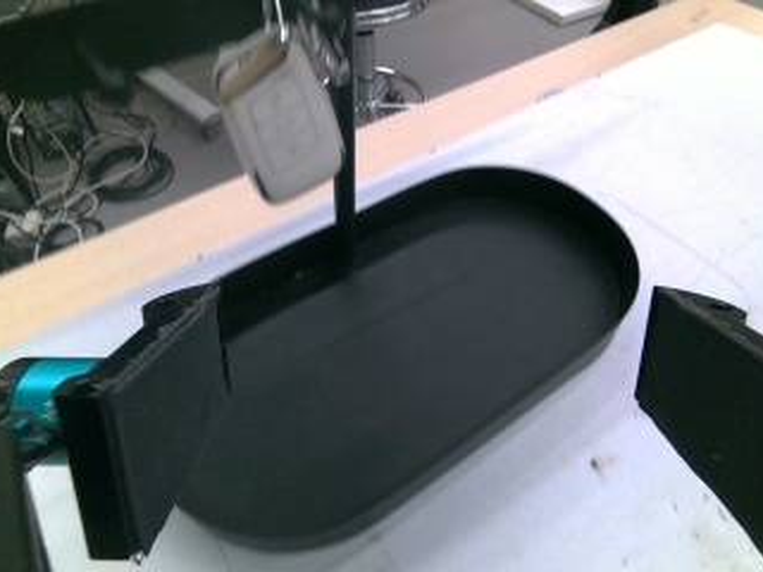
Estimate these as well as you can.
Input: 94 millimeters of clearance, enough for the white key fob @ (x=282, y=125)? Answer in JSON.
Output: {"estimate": true}
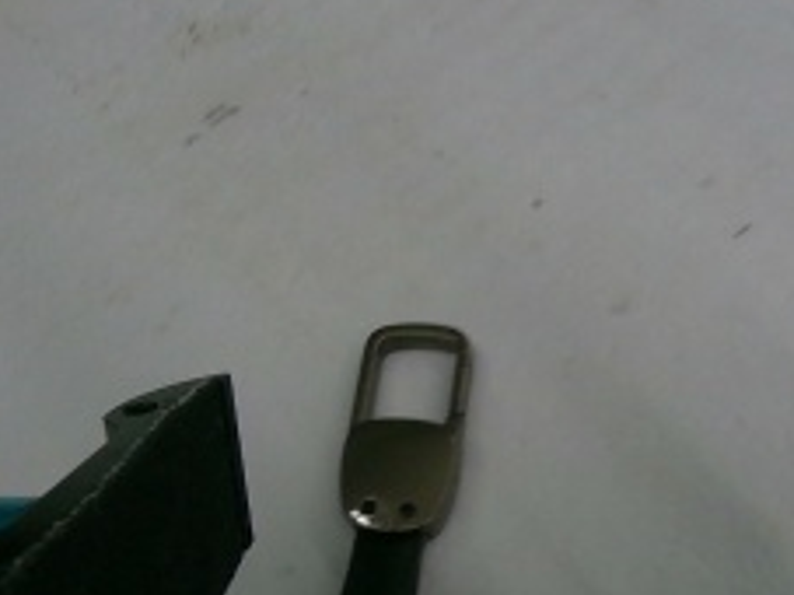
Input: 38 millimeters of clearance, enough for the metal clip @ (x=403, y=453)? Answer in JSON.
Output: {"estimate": true}
